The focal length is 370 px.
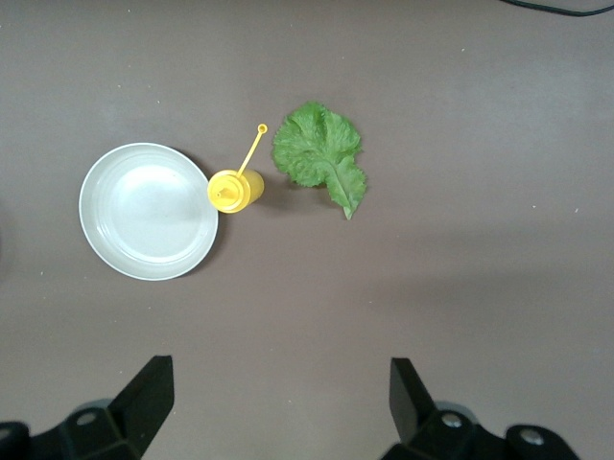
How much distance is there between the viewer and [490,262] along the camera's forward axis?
565 mm

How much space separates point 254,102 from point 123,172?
0.707 ft

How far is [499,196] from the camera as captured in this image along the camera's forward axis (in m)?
0.547

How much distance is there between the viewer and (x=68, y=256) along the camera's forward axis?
0.565 metres

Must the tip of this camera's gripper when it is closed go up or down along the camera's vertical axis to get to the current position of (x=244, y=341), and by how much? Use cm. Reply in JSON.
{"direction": "down", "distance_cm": 11.5}

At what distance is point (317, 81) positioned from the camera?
0.521 meters

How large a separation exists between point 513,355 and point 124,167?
0.664 meters

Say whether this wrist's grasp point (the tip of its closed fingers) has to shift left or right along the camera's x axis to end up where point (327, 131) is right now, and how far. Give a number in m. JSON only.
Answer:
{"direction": "right", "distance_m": 0.036}

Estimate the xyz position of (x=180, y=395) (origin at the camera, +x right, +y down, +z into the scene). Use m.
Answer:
(-0.211, 0.270, 0.606)

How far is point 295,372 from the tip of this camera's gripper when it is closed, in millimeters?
465

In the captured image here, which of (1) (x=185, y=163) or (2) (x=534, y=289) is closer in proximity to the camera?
(1) (x=185, y=163)

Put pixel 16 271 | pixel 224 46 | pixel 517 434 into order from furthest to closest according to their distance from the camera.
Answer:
pixel 16 271, pixel 224 46, pixel 517 434

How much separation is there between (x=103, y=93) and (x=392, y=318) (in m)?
0.542

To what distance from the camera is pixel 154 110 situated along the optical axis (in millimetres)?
527

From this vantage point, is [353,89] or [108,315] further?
[108,315]

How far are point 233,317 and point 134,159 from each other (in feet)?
0.908

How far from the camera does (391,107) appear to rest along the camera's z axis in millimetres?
527

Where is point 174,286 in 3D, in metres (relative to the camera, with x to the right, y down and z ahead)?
(-0.209, 0.084, 0.573)

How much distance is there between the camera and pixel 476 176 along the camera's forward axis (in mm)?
543

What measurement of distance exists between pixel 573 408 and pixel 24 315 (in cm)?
90.2

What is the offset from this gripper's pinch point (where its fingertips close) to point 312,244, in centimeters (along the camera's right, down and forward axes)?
(1.5, -4.0, 39.7)

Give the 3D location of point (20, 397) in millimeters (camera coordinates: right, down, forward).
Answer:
(-476, 273, 607)

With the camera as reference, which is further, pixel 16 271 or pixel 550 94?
pixel 16 271

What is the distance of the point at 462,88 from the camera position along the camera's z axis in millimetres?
521

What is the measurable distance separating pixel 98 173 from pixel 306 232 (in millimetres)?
309

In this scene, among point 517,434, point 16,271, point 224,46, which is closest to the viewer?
point 517,434

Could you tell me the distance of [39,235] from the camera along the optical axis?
559 mm
